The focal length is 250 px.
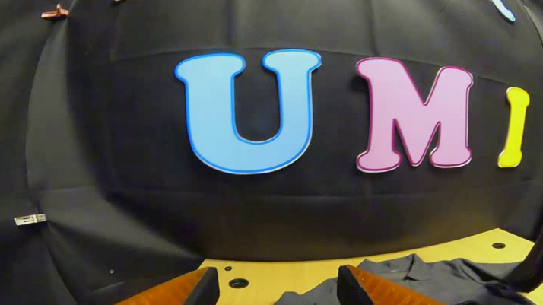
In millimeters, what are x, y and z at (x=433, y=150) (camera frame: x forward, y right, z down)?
(535, 421, -9)

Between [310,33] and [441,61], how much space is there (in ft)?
1.210

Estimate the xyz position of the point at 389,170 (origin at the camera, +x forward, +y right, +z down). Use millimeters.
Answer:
(555, 295, 50)

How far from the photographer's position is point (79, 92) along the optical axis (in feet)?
1.691

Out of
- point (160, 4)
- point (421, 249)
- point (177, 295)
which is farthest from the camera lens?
point (421, 249)

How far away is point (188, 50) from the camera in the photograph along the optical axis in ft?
1.693

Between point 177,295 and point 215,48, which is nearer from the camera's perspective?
point 177,295

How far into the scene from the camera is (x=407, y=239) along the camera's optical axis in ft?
1.946

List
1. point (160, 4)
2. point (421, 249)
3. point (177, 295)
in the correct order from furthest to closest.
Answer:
point (421, 249) → point (160, 4) → point (177, 295)

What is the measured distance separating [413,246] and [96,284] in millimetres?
942

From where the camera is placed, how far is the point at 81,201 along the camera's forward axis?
50.0 centimetres

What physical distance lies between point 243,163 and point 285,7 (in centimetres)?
45.4

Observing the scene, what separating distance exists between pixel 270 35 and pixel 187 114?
0.943 ft

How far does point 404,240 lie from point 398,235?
3.6 centimetres

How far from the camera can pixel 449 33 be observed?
1.598 ft

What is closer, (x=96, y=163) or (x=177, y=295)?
(x=177, y=295)

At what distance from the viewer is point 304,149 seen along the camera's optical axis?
545 mm

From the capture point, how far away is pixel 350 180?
56.4 cm

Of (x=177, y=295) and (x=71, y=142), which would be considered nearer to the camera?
(x=177, y=295)

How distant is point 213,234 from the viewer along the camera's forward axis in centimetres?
61.3

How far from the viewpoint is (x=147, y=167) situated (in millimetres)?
558

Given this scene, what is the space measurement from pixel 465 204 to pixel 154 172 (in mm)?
904

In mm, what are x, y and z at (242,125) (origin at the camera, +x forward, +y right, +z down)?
(542, -66, -70)
